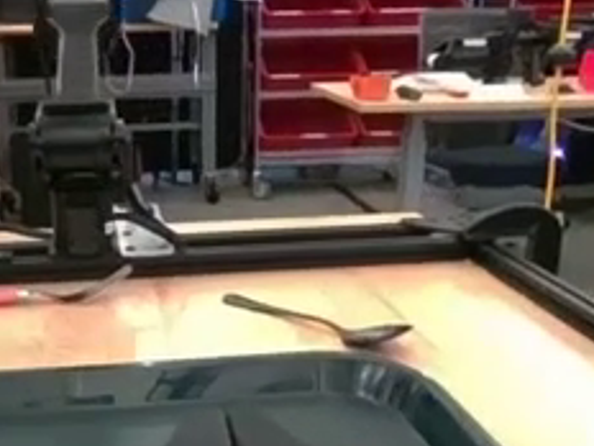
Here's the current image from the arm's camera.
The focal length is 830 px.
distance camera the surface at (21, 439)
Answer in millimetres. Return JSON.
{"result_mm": 439}
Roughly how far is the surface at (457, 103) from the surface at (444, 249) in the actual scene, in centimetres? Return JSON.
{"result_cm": 179.0}
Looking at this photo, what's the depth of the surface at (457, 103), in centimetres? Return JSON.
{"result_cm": 252.7}
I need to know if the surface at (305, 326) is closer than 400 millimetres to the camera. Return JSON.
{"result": false}
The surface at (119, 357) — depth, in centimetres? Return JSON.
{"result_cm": 56.1}
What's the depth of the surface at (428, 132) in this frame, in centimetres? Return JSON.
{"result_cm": 334.5}
